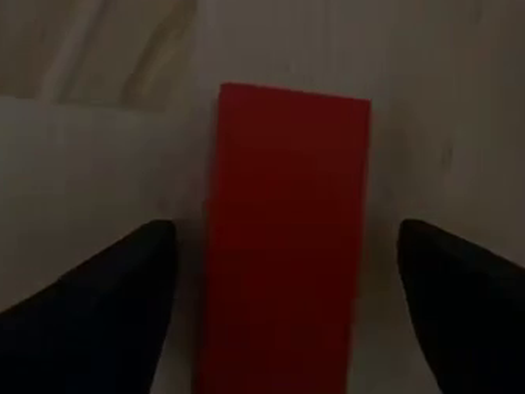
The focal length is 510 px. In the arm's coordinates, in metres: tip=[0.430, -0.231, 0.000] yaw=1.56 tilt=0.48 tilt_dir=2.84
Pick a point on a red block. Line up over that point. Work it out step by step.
Red block: at (288, 188)
Going straight down, the gripper lands at: (290, 247)
Error right in the picture ≈ -0.006 m
Error up in the picture ≈ 0.012 m
Picture right, in the arm's axes = (cos(yaw), sin(yaw)) = (cos(1.56), sin(1.56)) = (0.011, 1.000)
Picture up, in the arm's axes = (-sin(yaw), cos(yaw)) = (-1.000, 0.011)
Move = error right × picture right + error up × picture up = -0.006 × (0.011, 1.000) + 0.012 × (-1.000, 0.011) = (-0.012, -0.006) m
Target = tip + move = (0.430, -0.231) + (-0.012, -0.006) = (0.418, -0.237) m
Length of the move = √((-0.012)² + (-0.006)²) = 0.013 m
Already lined up (within 0.02 m)? 0.013 < 0.02, so yes
